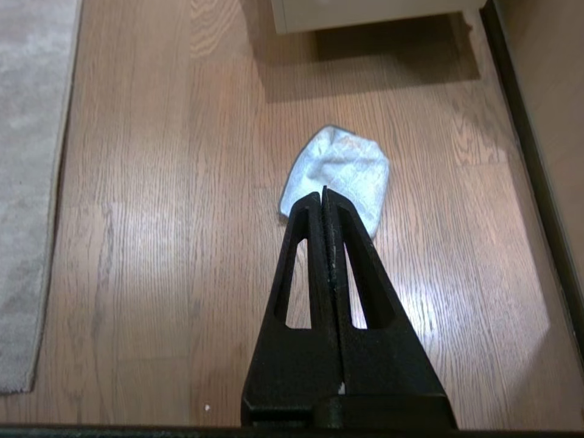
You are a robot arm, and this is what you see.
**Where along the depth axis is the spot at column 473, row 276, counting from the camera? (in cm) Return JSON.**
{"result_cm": 67.6}

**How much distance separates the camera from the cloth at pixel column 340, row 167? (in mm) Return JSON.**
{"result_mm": 699}

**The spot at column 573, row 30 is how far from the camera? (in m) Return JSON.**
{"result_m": 0.572}

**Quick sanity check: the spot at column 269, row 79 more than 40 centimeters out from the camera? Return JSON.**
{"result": true}

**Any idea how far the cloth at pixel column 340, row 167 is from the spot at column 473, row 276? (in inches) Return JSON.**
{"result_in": 11.7}

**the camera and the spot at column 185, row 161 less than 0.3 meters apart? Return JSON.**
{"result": false}

